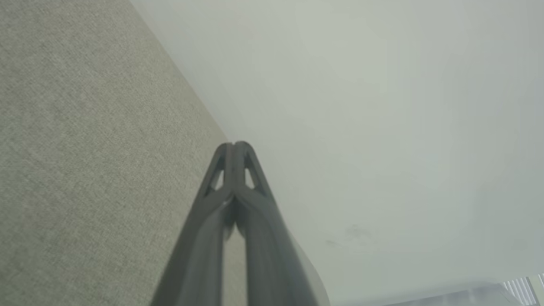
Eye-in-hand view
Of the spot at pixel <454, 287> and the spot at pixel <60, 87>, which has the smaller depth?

The spot at pixel <60, 87>.

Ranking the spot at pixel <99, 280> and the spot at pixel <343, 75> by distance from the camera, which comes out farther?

The spot at pixel <343, 75>.

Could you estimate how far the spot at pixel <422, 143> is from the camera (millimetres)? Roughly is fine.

704 millimeters.

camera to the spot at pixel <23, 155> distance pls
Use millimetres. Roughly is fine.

148 millimeters.

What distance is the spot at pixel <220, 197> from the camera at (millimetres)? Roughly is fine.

79 millimeters.

